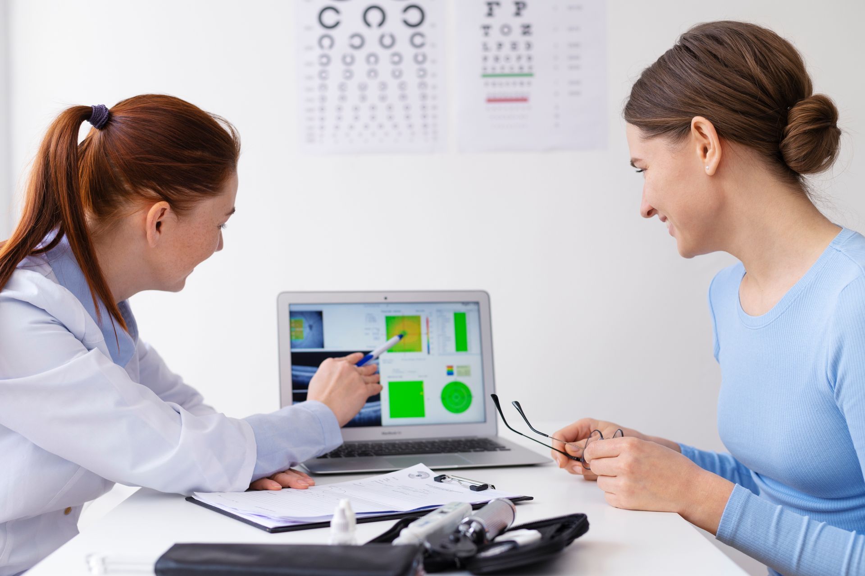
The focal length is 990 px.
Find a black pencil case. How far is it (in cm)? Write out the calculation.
Location: (290, 559)
Edges: (157, 562), (420, 559)
Size in pixels = √((420 - 157)² + (562 - 559)²) = 263 px
Real size ≈ 18.9 cm
Distance = focal length · real size / size in pixels = 990 · 18.9 / 263 = 71.1 cm
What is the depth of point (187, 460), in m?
0.964
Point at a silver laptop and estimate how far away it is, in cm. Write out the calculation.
Location: (412, 377)
Edges: (277, 301), (547, 460)
Size in pixels = √((547 - 277)² + (460 - 301)²) = 313 px
Real size ≈ 43.5 cm
Distance = focal length · real size / size in pixels = 990 · 43.5 / 313 = 137.6 cm
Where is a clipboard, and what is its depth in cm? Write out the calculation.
Location: (326, 525)
Edges: (188, 501), (534, 499)
Size in pixels = √((534 - 188)² + (501 - 499)²) = 346 px
Real size ≈ 30.3 cm
Distance = focal length · real size / size in pixels = 990 · 30.3 / 346 = 86.7 cm
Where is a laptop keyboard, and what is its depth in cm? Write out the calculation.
Location: (415, 447)
Edges: (320, 456), (507, 447)
Size in pixels = √((507 - 320)² + (456 - 447)²) = 187 px
Real size ≈ 24.4 cm
Distance = focal length · real size / size in pixels = 990 · 24.4 / 187 = 129.2 cm
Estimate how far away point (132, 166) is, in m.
1.058
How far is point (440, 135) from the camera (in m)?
1.806
